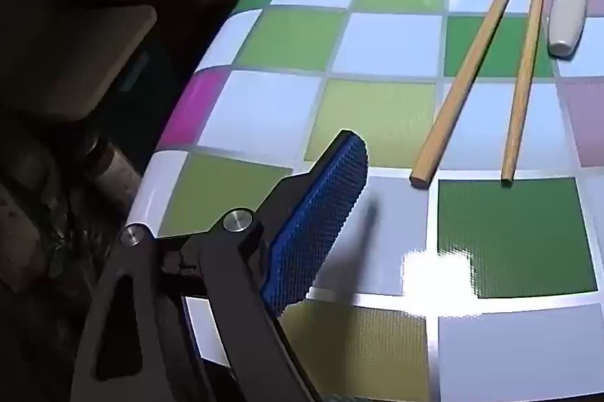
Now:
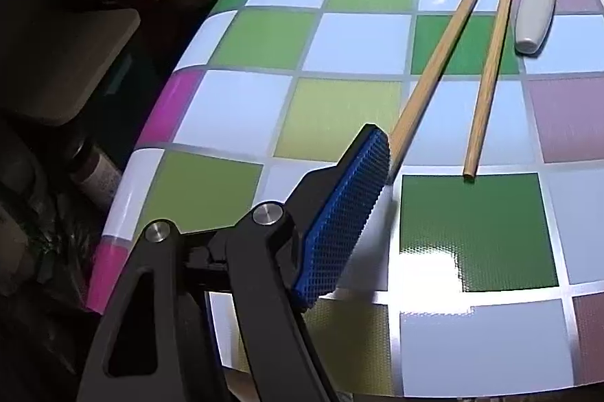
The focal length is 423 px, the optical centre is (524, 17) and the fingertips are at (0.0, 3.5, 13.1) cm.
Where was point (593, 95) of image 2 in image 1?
out of view
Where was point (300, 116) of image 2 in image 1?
[331, 118]
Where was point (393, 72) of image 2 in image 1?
[426, 74]
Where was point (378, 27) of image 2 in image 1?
[409, 28]
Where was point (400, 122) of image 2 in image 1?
[435, 126]
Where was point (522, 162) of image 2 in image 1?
[559, 166]
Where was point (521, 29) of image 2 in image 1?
[554, 31]
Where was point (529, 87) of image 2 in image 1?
[564, 90]
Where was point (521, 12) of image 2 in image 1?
[554, 14]
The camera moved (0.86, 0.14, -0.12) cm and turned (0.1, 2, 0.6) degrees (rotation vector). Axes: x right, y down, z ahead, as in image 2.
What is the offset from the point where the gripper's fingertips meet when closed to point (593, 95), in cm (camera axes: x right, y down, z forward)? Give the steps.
Match in image 1: out of view, so can't triangulate
Estimated depth: about 17.8 cm
Right of the camera: about 3.0 cm
Down from the camera: about 3.4 cm
From the fingertips = (right, down, depth) - fingertips = (3.0, 3.4, 17.8) - (0.0, 3.5, 13.1) = (3.0, -0.1, 4.7) cm
Between the fingers? no
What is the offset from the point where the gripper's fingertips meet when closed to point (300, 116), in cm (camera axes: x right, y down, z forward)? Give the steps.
Match in image 1: (331, 118)
Lens distortion: too large to triangulate
Estimated depth: about 14.9 cm
Right of the camera: about -8.9 cm
Down from the camera: about 4.0 cm
From the fingertips = (right, down, depth) - fingertips = (-8.9, 4.0, 14.9) - (0.0, 3.5, 13.1) = (-8.9, 0.5, 1.8) cm
Between the fingers? no
